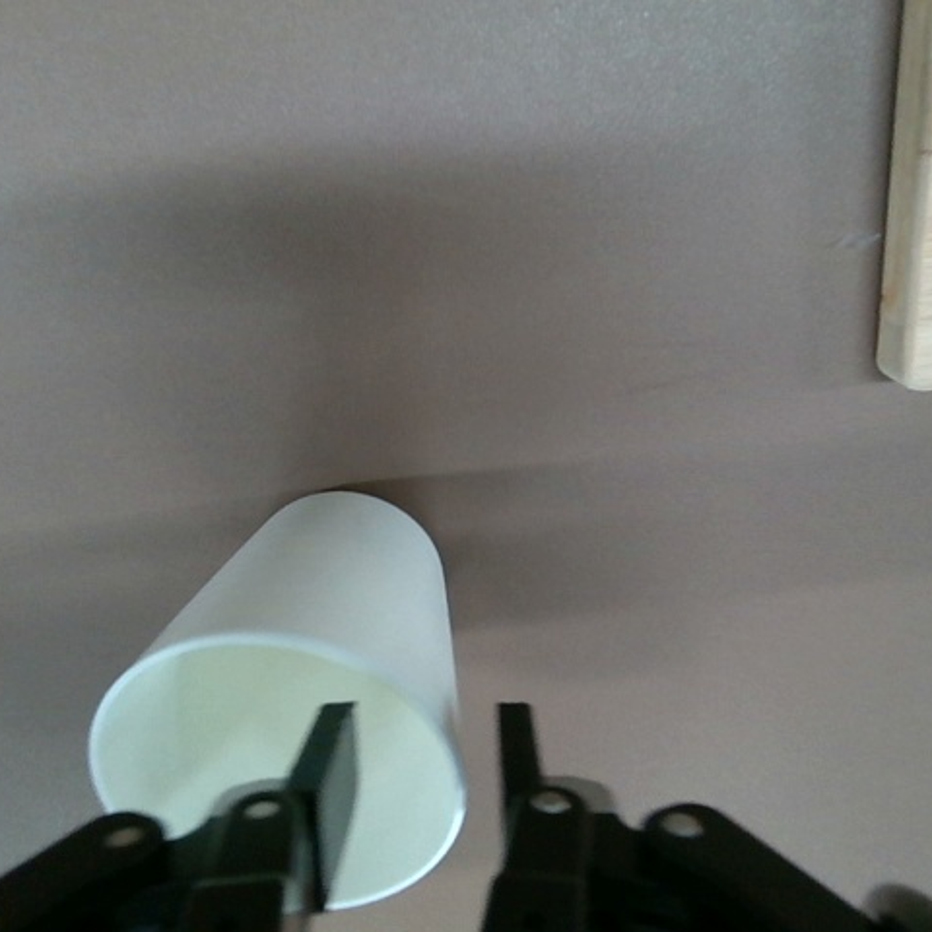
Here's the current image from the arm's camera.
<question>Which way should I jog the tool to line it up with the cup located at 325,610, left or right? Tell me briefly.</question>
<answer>To line up with the cup located at 325,610, the gripper must shift left.</answer>
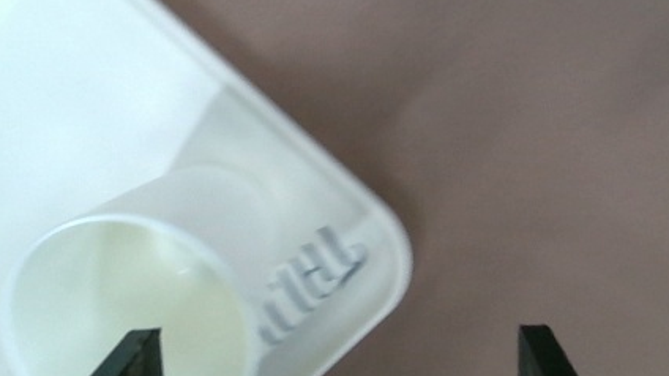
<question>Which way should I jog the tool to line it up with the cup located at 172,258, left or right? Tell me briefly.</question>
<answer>To line up with the cup located at 172,258, the gripper must shift left.</answer>
